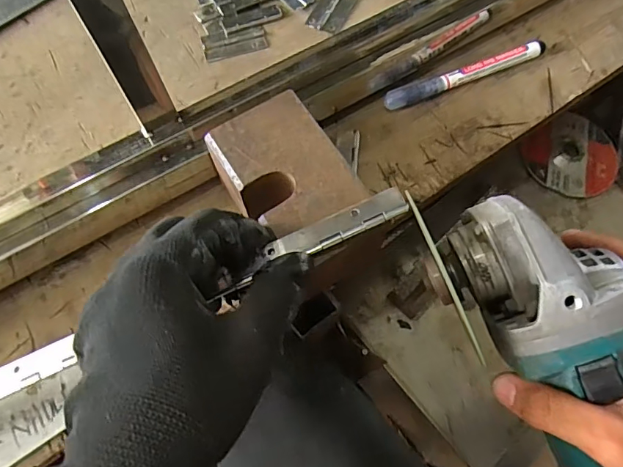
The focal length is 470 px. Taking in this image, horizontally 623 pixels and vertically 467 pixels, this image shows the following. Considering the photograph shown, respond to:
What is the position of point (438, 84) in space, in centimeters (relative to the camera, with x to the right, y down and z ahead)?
(9.8, -11.5, 36.6)

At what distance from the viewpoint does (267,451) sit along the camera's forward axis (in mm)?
283

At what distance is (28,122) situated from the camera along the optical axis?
372mm

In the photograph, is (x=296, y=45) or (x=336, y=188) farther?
(x=296, y=45)

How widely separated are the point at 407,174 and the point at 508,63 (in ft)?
0.420

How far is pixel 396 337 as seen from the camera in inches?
16.09

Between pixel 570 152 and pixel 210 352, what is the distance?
1.442 ft

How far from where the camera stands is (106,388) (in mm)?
179

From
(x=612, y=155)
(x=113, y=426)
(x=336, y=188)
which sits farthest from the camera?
(x=612, y=155)

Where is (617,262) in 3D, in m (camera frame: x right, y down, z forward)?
(0.152, 0.014, 0.236)

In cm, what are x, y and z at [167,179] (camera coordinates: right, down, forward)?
(-11.2, -4.2, 36.7)

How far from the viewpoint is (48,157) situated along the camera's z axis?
0.359m

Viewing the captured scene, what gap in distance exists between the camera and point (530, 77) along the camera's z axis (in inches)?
14.92

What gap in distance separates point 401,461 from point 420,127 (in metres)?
0.235

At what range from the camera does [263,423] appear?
28.9 centimetres

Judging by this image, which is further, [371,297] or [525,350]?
[371,297]

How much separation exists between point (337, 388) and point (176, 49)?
30.1 cm

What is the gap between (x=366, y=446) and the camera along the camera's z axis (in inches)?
11.44

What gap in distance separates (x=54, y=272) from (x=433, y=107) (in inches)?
11.86

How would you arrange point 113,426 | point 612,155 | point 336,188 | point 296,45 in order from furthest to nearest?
point 612,155
point 296,45
point 336,188
point 113,426

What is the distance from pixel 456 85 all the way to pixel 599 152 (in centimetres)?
21.7

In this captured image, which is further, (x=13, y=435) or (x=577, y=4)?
(x=577, y=4)

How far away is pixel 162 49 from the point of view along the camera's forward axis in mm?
397
